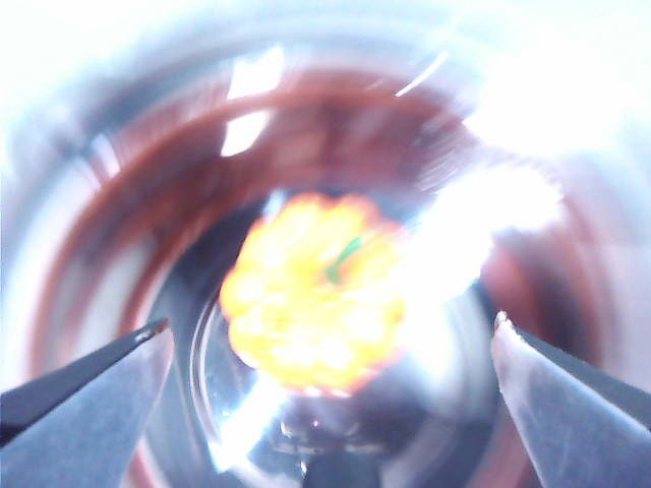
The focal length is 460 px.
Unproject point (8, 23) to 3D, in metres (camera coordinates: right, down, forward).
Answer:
(-0.244, -0.164, 0.341)

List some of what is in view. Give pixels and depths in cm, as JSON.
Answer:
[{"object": "pumpkin", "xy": [310, 295], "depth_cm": 17.4}]

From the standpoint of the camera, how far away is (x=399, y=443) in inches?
9.00

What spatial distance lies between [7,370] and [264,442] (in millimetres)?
121

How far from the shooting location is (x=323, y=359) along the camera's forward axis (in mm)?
168

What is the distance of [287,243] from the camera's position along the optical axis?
179 millimetres

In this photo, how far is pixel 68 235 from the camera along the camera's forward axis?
179 millimetres

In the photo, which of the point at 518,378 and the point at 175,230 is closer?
the point at 518,378

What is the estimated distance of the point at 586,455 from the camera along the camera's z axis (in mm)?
90

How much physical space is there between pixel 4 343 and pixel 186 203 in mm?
96

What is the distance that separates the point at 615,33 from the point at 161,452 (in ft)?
1.361

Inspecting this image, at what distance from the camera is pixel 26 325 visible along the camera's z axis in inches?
6.33

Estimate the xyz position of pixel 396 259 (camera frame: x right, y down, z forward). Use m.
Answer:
(0.025, 0.007, 0.181)

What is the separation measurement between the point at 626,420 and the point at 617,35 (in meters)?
0.369

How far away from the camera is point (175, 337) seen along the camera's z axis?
0.411 ft

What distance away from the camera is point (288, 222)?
0.184 m

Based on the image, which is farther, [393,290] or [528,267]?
[528,267]

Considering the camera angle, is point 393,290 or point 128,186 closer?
point 393,290
